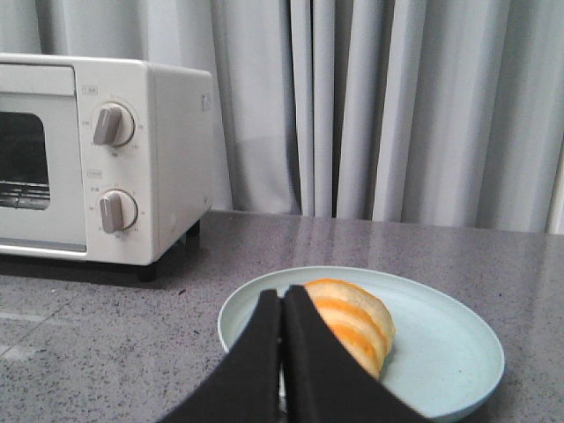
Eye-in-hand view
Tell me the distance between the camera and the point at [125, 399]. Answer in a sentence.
The distance between the camera and the point at [125, 399] comes out to 268 millimeters.

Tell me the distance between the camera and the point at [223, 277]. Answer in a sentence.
The distance between the camera and the point at [223, 277] comes out to 446 millimeters.

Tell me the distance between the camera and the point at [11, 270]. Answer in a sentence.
The distance between the camera and the point at [11, 270] comes out to 437 millimeters.

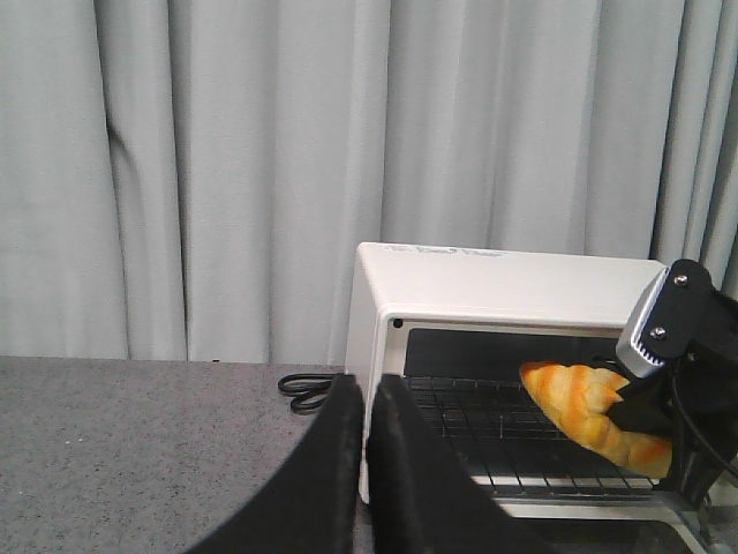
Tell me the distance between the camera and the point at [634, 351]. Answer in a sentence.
The distance between the camera and the point at [634, 351] comes out to 324 millimeters.

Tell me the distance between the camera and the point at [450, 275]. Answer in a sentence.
The distance between the camera and the point at [450, 275] comes out to 535 millimeters.

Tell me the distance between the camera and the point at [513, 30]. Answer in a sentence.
The distance between the camera and the point at [513, 30] comes out to 696 millimeters.

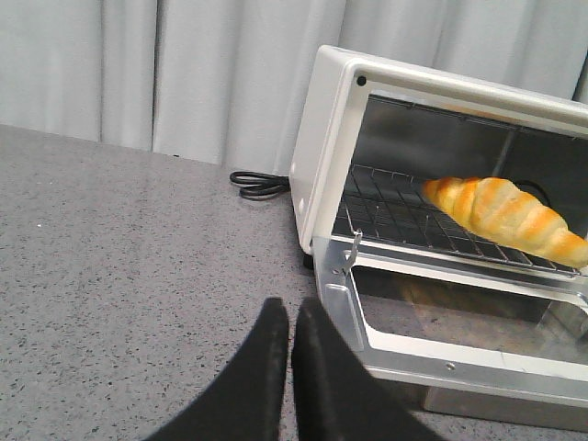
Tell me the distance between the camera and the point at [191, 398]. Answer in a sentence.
The distance between the camera and the point at [191, 398] comes out to 278 millimeters.

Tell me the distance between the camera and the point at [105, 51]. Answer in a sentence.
The distance between the camera and the point at [105, 51] comes out to 630 millimeters.

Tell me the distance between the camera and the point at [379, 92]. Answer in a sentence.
The distance between the camera and the point at [379, 92] comes out to 382 millimeters.

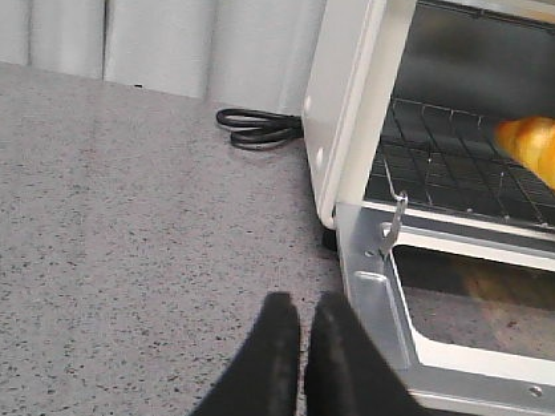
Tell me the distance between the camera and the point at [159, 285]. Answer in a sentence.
The distance between the camera and the point at [159, 285] comes out to 385 millimeters.

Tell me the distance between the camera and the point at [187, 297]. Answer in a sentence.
The distance between the camera and the point at [187, 297] comes out to 380 millimeters.

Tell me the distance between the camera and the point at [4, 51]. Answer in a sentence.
The distance between the camera and the point at [4, 51] comes out to 666 millimeters.

